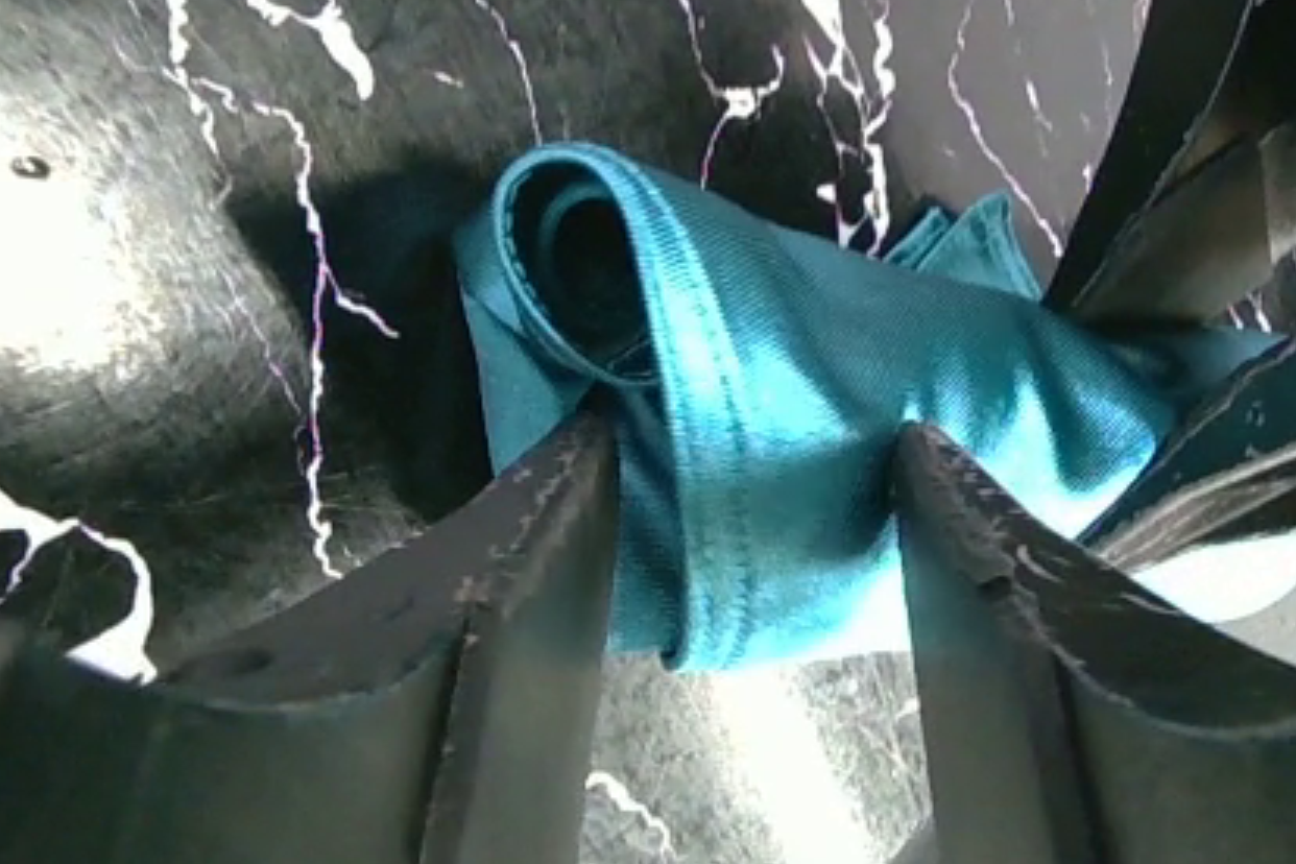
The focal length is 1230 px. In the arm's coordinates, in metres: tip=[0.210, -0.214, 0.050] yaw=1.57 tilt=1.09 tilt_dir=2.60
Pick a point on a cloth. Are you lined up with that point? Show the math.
Cloth: pixel (765, 358)
Where the gripper would land if it went straight down: (765, 451)
Error right in the picture ≈ -0.006 m
Error up in the picture ≈ 0.012 m
Picture right, in the arm's axes = (cos(yaw), sin(yaw)) = (cos(1.57), sin(1.57)) = (0.001, 1.000)
Picture up, in the arm's axes = (-sin(yaw), cos(yaw)) = (-1.000, 0.001)
Move = error right * picture right + error up * picture up = -0.006 * (0.001, 1.000) + 0.012 * (-1.000, 0.001) = (-0.012, -0.006) m
Target = tip + move = (0.210, -0.214) + (-0.012, -0.006) = (0.198, -0.220) m
Length of the move = sqrt((-0.012)^2 + (-0.006)^2) = 0.013 m
Lined up (within 0.02 m)? 0.013 < 0.02, so yes
